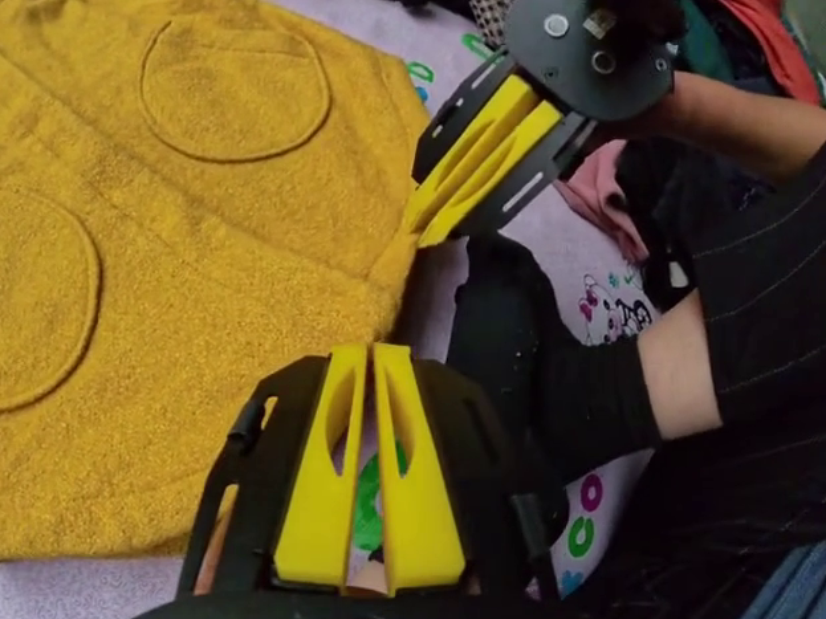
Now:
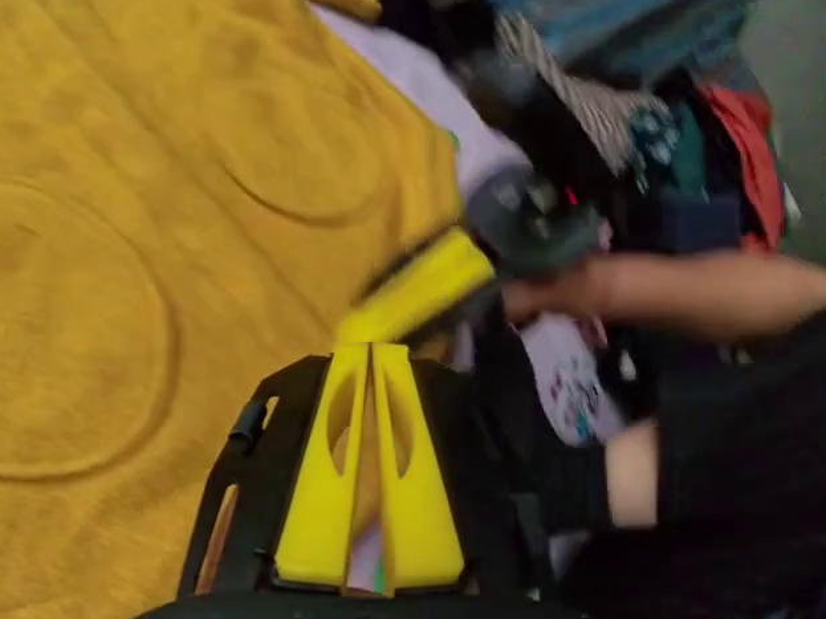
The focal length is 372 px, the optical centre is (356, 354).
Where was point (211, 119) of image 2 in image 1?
[145, 101]
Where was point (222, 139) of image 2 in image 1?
[154, 113]
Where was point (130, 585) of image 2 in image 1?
[55, 507]
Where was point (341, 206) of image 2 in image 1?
[275, 141]
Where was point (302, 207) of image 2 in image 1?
[232, 149]
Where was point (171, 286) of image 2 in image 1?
[103, 236]
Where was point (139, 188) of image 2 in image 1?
[81, 167]
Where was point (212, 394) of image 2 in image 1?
[137, 324]
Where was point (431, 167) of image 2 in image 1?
[382, 90]
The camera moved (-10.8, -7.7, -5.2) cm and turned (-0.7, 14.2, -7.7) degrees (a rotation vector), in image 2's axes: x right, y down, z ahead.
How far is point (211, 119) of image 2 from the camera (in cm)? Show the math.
Match in image 1: (145, 101)
Lens distortion: too large to triangulate
Depth by eye ≈ 27.7 cm
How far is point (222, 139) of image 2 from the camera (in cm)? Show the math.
Match in image 1: (154, 113)
Lens distortion: too large to triangulate
Depth by eye ≈ 28.0 cm
